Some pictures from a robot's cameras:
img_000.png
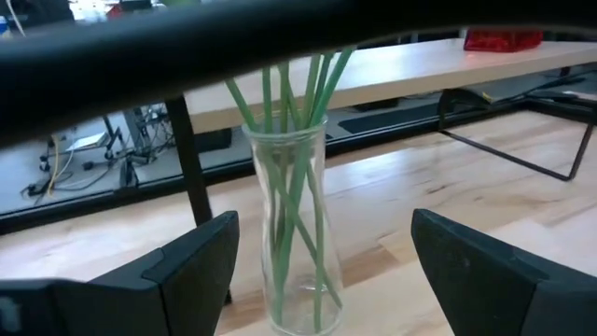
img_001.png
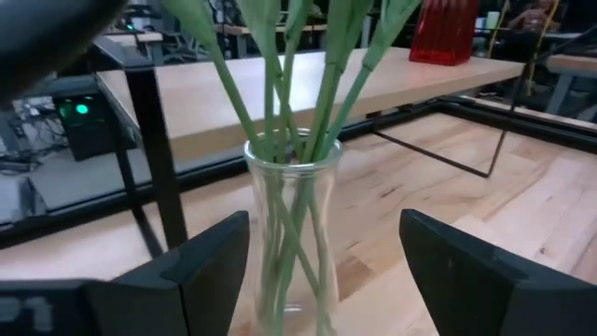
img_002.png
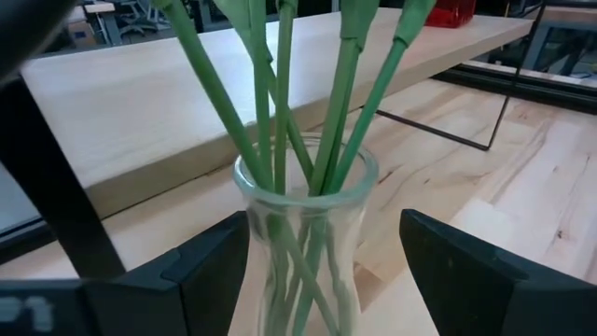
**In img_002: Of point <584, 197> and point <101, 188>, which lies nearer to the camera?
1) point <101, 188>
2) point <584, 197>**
1) point <101, 188>

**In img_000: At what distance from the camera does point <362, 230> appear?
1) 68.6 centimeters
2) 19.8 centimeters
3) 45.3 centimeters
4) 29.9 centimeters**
4) 29.9 centimeters

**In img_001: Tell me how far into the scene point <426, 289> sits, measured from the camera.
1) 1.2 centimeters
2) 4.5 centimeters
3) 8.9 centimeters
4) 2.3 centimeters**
3) 8.9 centimeters

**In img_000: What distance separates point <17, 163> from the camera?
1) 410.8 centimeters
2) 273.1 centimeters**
2) 273.1 centimeters

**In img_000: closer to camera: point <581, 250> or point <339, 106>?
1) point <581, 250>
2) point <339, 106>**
2) point <339, 106>

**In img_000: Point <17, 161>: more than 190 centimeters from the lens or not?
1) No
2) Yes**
2) Yes

